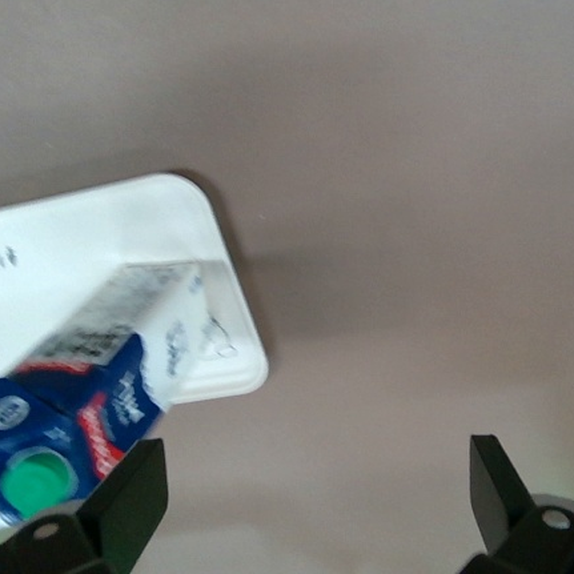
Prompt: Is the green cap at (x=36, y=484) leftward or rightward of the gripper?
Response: left

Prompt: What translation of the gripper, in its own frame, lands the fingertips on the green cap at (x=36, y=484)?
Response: left by 6.2 in, down by 2.9 in, forward by 4.0 in

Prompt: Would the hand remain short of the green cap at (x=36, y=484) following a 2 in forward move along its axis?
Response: yes

